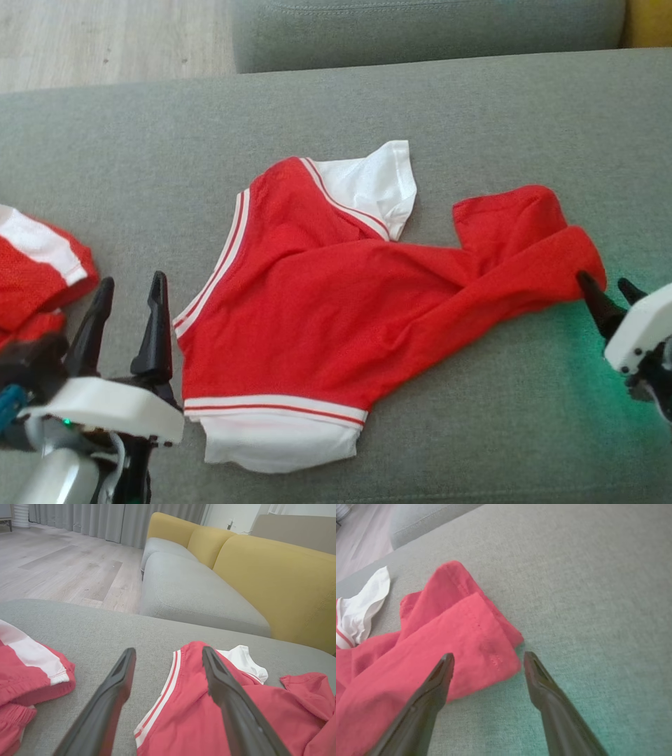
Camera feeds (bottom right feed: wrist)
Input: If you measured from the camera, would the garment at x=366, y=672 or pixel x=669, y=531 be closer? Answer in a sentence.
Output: Of the garment at x=366, y=672 and pixel x=669, y=531, the one in front from the camera's view is the garment at x=366, y=672.
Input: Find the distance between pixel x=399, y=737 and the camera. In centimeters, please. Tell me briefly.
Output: The camera is separated from pixel x=399, y=737 by 5.4 centimeters.
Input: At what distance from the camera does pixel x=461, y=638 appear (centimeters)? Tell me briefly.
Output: Along the camera's viewing axis, pixel x=461, y=638 is 11.8 centimeters out.
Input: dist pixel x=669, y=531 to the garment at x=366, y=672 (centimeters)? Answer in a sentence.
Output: As the crow flies, pixel x=669, y=531 to the garment at x=366, y=672 is 28.2 centimeters.
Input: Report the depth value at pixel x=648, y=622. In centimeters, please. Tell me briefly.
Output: Pixel x=648, y=622 appears at a camera distance of 13.0 centimeters.
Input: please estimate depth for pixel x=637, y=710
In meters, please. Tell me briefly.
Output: Measured from the camera, pixel x=637, y=710 is 0.108 meters away.
